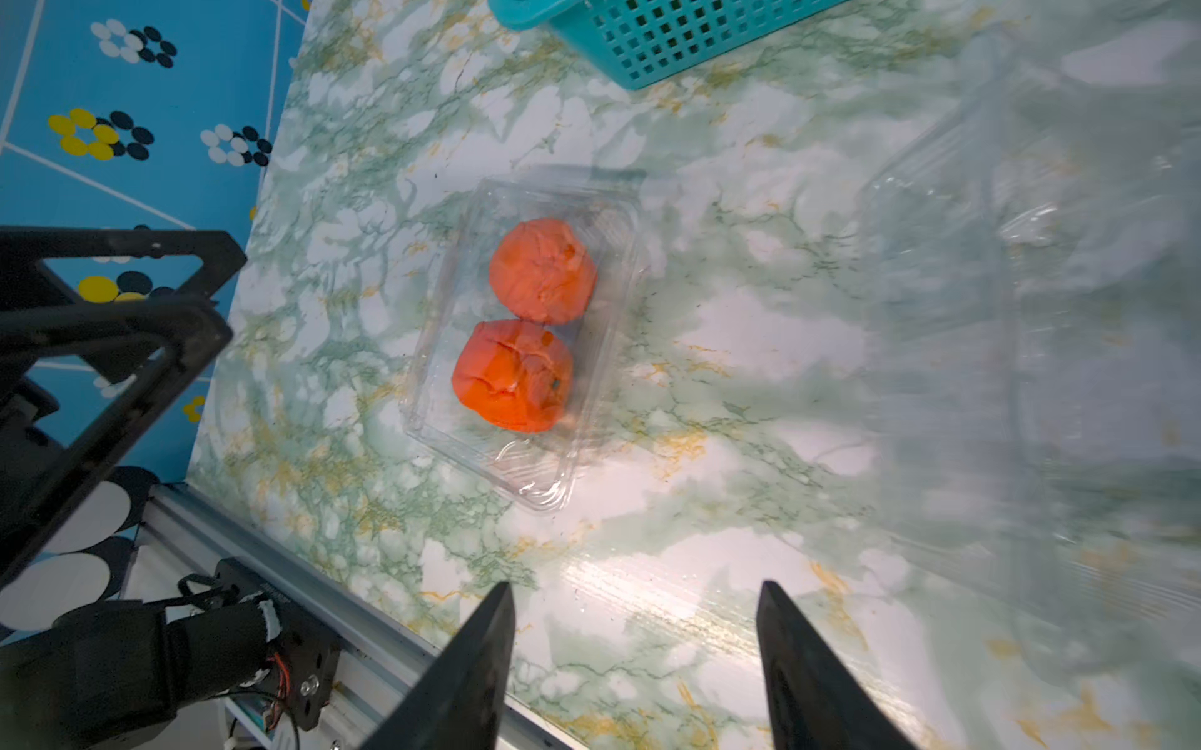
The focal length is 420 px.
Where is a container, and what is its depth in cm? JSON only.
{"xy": [523, 462], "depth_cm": 30.2}
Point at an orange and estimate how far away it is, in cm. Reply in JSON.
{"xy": [510, 379], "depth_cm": 24.8}
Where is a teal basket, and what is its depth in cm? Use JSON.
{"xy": [644, 40], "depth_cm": 26.1}
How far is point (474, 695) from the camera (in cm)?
7.5
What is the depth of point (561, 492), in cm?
28.6
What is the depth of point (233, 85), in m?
0.529
